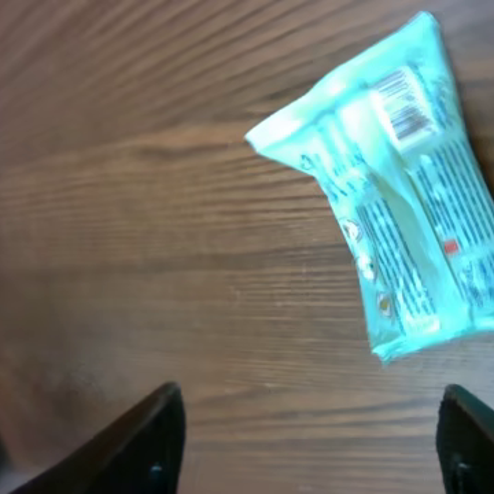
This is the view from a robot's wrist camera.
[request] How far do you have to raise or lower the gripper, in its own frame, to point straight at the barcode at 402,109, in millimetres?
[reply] Up by 48 millimeters.
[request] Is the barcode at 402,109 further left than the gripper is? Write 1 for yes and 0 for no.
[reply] 0
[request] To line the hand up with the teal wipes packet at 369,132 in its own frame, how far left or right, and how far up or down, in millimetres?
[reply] Right by 23 millimeters, up by 39 millimeters.
